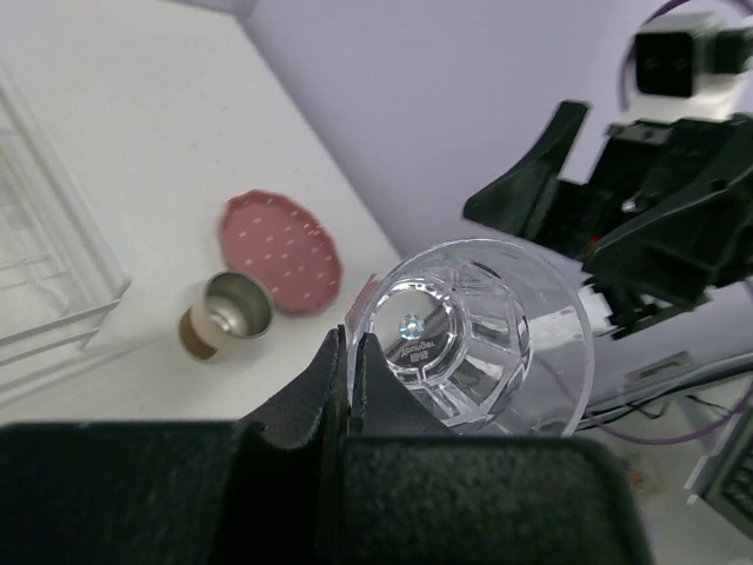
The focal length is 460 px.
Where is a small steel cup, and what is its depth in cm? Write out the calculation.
Pixel: (231, 314)
Endpoints: (180, 341), (264, 289)
Size in pixels = √((264 − 180)² + (341 − 289)²) = 99 px
Physical size ≈ 10.3 cm
Distance = focal length × physical size ÷ size in pixels = 460 × 10.3 ÷ 99 = 47.9 cm
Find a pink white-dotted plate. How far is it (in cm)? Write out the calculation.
Pixel: (273, 240)
Endpoints: (227, 202), (335, 297)
Size in pixels = √((335 − 227)² + (297 − 202)²) = 144 px
Physical size ≈ 19.8 cm
Distance = focal length × physical size ÷ size in pixels = 460 × 19.8 ÷ 144 = 63.2 cm
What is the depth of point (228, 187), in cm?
65.8
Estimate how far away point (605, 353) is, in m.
0.81
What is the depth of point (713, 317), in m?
0.71
